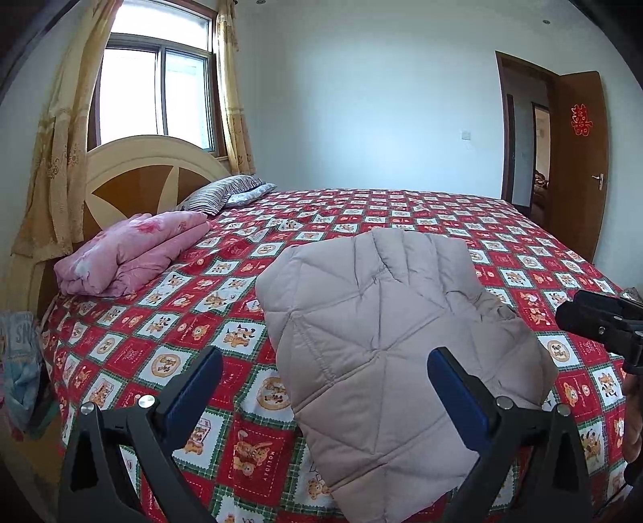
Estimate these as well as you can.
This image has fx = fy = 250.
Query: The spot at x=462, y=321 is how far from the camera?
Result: approximately 21.3 centimeters
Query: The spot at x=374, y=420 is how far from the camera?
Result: approximately 16.1 centimeters
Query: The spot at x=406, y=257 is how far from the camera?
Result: approximately 27.0 centimeters
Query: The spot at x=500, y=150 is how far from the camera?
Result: approximately 174.7 centimeters
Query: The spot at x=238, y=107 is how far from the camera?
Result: approximately 155.3 centimeters
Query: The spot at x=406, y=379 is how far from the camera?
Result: approximately 17.6 centimeters
